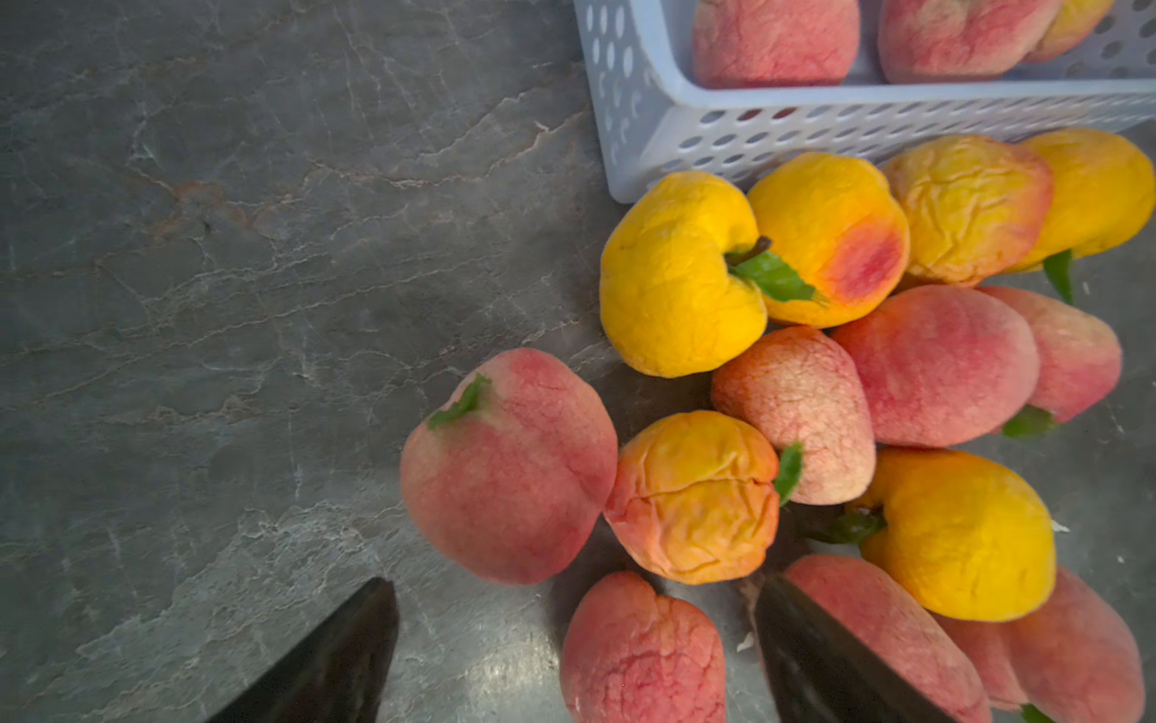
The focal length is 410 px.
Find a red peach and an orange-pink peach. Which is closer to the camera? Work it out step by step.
Red peach: pixel (507, 473), depth: about 11.6 cm
Orange-pink peach: pixel (941, 350), depth: about 15.9 cm
Depths: 11.6 < 15.9
Closer to the camera: red peach
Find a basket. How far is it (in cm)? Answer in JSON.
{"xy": [668, 124], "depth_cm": 13.6}
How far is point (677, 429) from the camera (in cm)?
15.7
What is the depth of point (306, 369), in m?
0.168
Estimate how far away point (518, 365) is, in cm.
13.2
